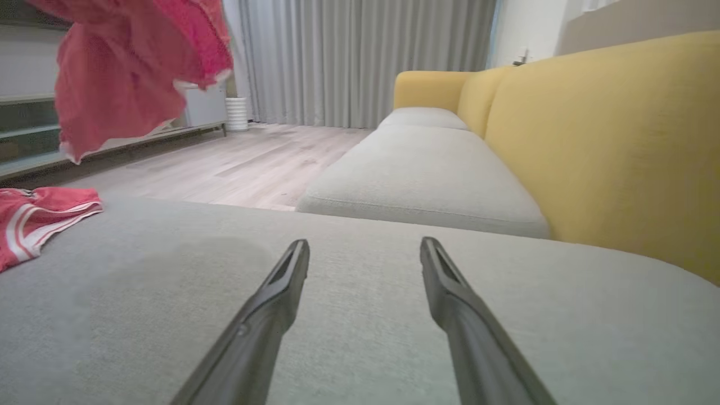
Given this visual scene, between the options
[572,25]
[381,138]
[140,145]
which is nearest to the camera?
[381,138]

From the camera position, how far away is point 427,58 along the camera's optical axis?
3137mm

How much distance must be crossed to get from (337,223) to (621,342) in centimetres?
32.8

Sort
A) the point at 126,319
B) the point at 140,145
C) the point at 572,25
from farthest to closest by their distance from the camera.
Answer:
the point at 140,145 > the point at 572,25 > the point at 126,319

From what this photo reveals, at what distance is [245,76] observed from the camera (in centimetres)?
353.2

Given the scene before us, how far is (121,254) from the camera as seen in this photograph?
316mm

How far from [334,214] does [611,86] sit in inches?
23.26

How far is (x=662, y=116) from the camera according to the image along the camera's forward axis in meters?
0.402

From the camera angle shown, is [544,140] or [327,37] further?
[327,37]

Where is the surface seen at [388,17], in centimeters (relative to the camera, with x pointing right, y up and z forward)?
(31.2, 231.8, 303.8)

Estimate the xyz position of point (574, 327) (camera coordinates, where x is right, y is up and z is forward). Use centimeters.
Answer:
(18.8, -8.9, 23.8)

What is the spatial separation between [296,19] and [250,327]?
13.327 ft

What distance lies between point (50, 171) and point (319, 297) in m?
2.593

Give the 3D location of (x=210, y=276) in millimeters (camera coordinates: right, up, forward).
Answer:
(-154, -52, 282)

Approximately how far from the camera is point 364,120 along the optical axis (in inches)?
140.30

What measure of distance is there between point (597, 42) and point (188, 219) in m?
1.550

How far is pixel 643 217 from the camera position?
17.88 inches

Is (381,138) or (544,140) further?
(381,138)

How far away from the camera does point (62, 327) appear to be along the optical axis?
0.729ft

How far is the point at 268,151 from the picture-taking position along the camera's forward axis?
2.361 metres

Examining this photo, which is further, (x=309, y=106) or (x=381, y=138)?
(x=309, y=106)

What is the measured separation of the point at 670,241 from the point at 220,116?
10.482 feet

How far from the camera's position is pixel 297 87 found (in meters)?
3.547
